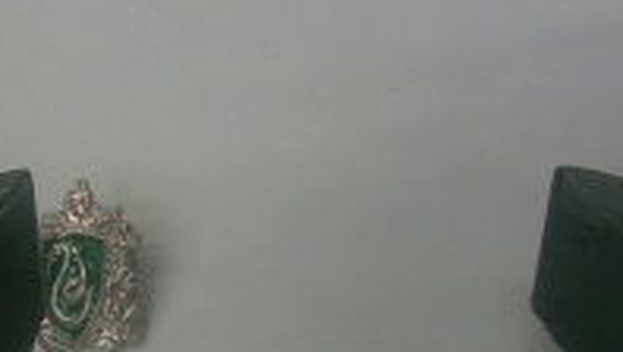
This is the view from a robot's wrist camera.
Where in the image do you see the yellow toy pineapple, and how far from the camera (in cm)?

I don't see the yellow toy pineapple anywhere in the frame.

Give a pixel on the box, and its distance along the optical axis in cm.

I don't see any box in this image.

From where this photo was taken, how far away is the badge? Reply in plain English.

From where the picture was taken, the badge is about 14.6 cm away.

